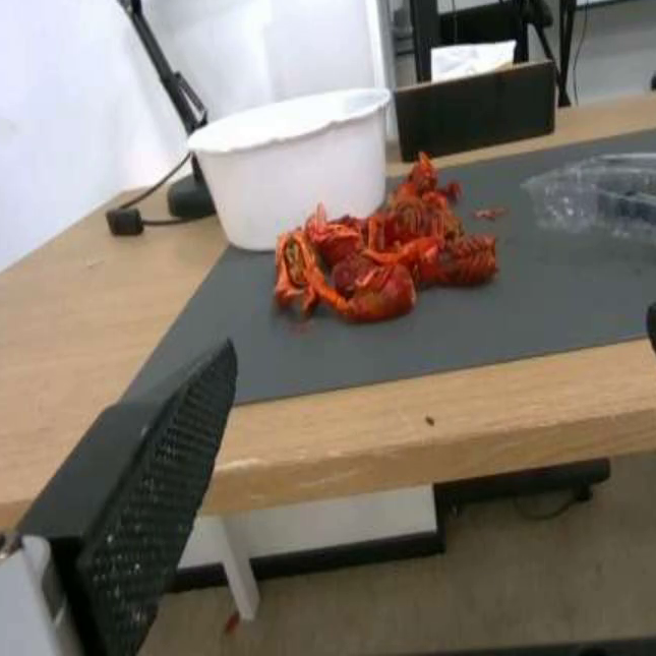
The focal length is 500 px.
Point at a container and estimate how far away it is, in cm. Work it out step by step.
Pixel: (281, 159)
Endpoints: (212, 196), (385, 134)
Span in the image = √((385 − 212)² + (196 − 134)²) = 184 px
Physical span ≈ 18.6 cm
Depth = focal length × physical span ÷ span in the image = 500 × 18.6 ÷ 184 = 50.5 cm
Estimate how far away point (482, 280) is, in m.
0.384
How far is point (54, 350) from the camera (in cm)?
42.6
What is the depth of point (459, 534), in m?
1.208
